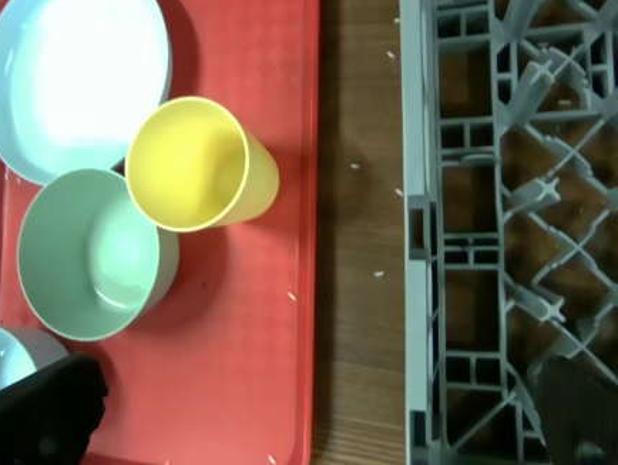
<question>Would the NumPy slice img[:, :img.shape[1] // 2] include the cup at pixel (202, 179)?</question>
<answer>yes</answer>
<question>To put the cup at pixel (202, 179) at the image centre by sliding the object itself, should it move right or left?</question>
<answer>right</answer>
